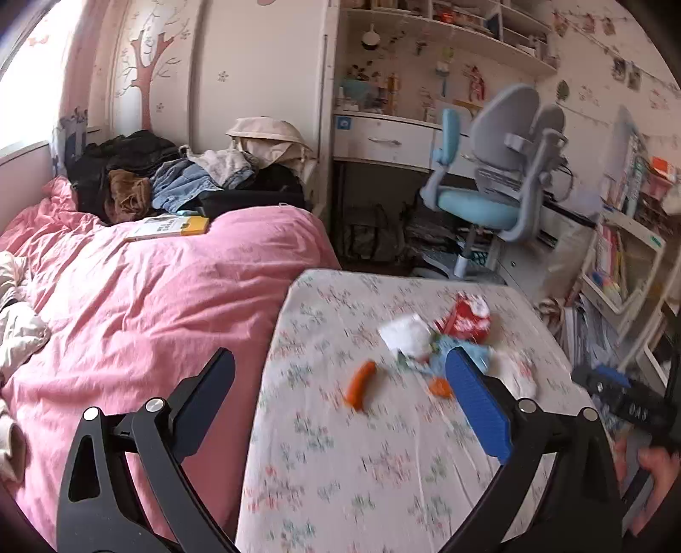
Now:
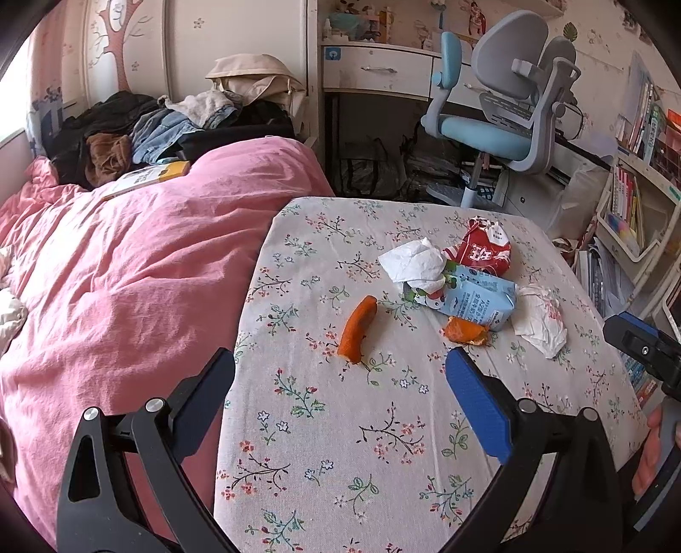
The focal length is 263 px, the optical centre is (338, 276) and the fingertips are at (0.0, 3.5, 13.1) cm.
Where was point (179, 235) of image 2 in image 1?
[210, 295]
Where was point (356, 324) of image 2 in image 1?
[358, 381]
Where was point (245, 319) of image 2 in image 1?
[269, 373]
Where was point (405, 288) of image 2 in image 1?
[399, 355]
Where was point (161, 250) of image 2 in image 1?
[195, 306]
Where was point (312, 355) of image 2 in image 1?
[324, 404]
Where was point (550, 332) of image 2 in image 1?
[520, 386]
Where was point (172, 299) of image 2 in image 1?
[206, 350]
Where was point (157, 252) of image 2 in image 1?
[191, 307]
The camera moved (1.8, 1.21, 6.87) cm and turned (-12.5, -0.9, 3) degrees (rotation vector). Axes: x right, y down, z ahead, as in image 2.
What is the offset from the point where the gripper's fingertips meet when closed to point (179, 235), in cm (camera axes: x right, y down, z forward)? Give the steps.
Match in image 1: (210, 295)
Lens distortion: too large to triangulate
Depth ≈ 28.3 cm
Right of the camera ≈ -20.0 cm
Down from the camera ≈ -5.2 cm
From the fingertips = (right, down, depth) - fingertips = (-20.0, -5.2, 28.3) - (0.0, 3.5, 13.1) = (-20.0, -8.7, 15.2) cm
Would closing now pinch that exact spot? no
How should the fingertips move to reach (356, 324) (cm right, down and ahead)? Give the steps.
Match in image 1: (358, 381)
Lens distortion: too large to triangulate
Depth ≈ 23.6 cm
Right of the camera = (x - centre x) × depth / focal length = (356 - 338) × 23.6 / 263 = 1.6 cm
Down from the camera = (y - centre y) × depth / focal length = (324 - 276) × 23.6 / 263 = 4.3 cm
From the fingertips = (right, down, depth) - fingertips = (1.6, 4.3, 23.6) - (0.0, 3.5, 13.1) = (1.6, 0.8, 10.5) cm
Would closing now pinch that exact spot? no
